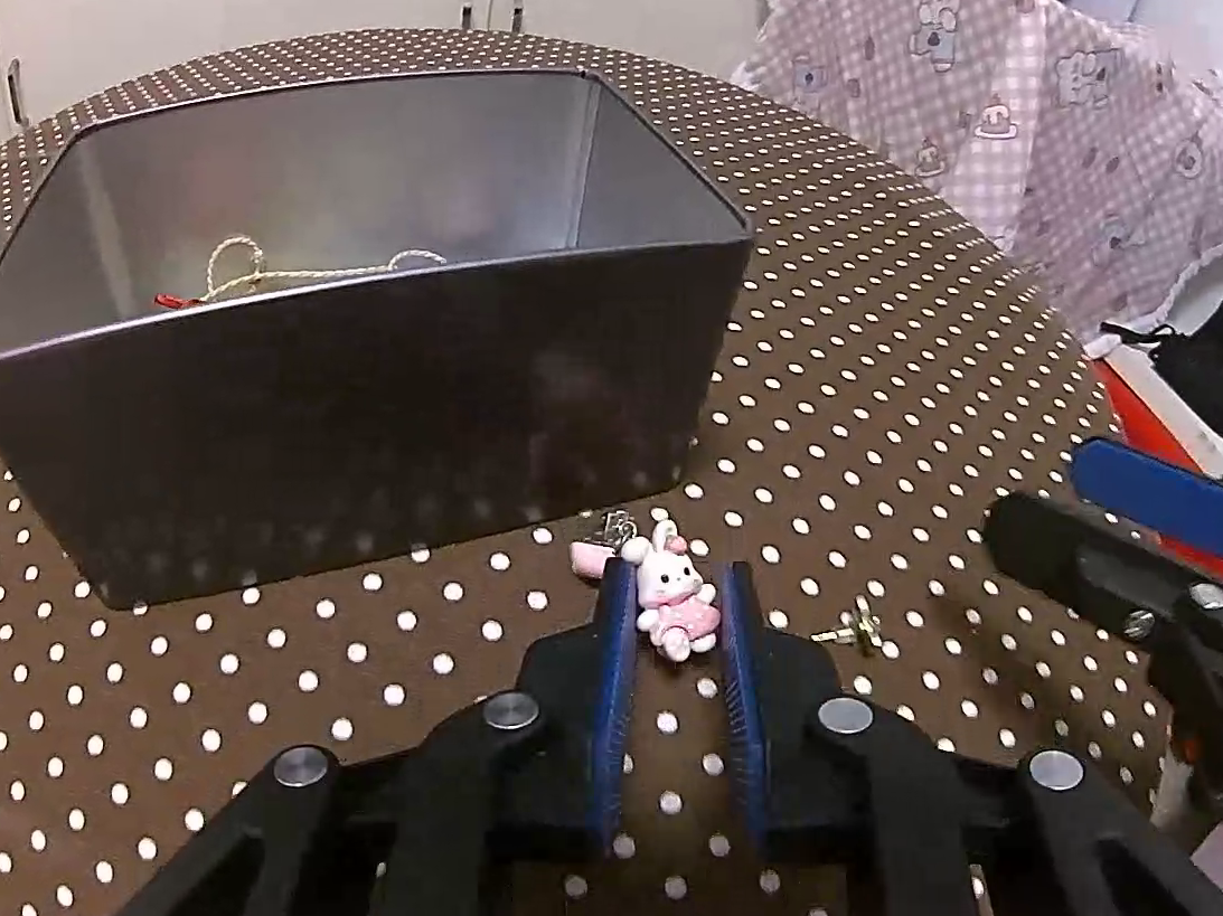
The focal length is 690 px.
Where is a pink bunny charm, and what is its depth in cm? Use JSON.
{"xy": [677, 606], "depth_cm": 13.2}
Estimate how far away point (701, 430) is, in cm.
17.6
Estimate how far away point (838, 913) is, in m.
0.098
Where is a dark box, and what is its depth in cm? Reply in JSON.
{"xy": [285, 430], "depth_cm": 9.6}
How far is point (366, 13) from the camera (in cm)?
73.5
